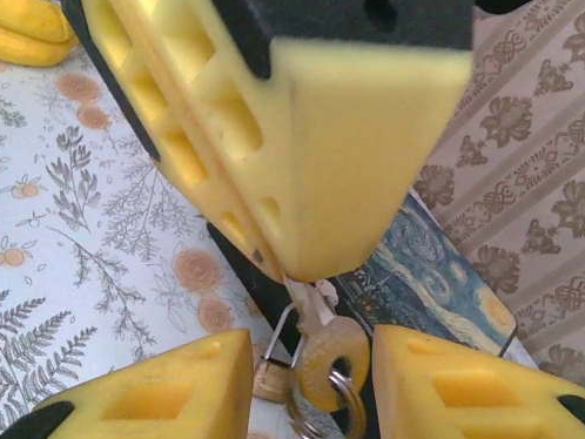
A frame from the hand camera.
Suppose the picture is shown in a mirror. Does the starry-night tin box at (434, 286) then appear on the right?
No
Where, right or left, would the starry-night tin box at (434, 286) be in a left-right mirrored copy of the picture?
Left
